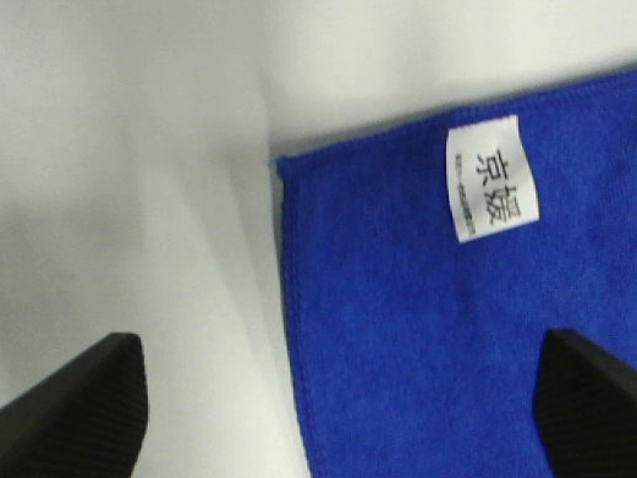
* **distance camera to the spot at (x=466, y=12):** 177 mm
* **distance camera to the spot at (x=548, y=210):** 197 mm
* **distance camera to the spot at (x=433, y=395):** 199 mm
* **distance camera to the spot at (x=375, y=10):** 170 mm
